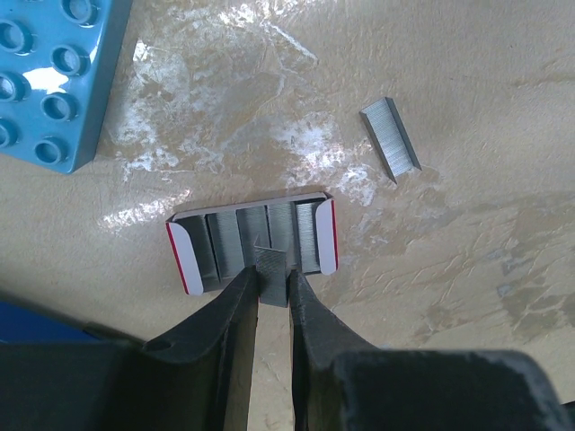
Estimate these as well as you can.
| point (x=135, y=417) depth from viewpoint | 0.04m |
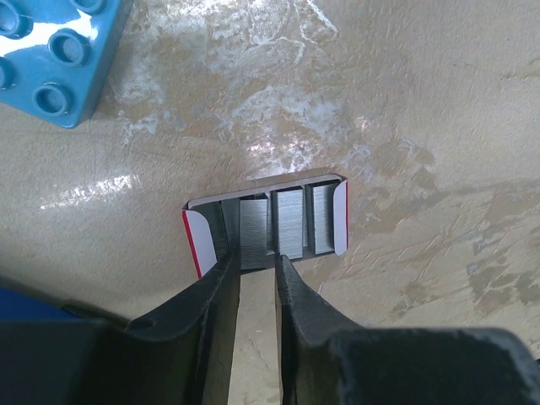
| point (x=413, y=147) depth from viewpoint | 0.16m |
